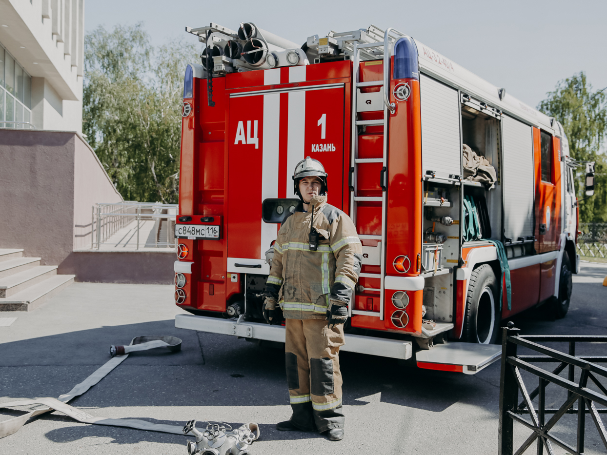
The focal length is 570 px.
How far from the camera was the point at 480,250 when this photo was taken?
241 inches

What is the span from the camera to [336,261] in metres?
4.30

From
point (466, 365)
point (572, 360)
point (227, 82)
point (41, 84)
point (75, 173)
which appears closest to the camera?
point (572, 360)

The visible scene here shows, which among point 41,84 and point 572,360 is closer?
point 572,360

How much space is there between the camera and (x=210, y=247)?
603 cm

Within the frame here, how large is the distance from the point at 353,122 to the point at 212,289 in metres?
2.31

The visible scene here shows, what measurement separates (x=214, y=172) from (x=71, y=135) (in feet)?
24.1

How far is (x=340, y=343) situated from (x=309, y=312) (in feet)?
1.19

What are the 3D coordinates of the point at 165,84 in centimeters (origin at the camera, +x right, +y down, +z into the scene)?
(-814, -844, 3350)

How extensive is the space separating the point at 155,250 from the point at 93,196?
342 cm

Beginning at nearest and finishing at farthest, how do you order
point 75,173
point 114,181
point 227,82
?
point 227,82 → point 75,173 → point 114,181

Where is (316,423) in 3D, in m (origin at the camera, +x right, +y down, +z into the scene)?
(0.10, 1.47, 4.27)

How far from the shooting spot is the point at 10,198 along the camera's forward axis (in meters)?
11.7

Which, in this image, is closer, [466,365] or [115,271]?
[466,365]

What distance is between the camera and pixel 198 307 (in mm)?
6087

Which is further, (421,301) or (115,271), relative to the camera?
(115,271)

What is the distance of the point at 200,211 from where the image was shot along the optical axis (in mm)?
6106

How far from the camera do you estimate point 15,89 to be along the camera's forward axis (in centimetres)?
1901

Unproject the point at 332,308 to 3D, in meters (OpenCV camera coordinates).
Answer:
(0.21, 0.59, 4.14)

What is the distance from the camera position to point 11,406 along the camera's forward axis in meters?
4.57

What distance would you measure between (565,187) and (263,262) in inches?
248

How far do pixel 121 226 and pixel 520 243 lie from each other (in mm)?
10413

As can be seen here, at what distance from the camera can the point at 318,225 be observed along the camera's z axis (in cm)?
437
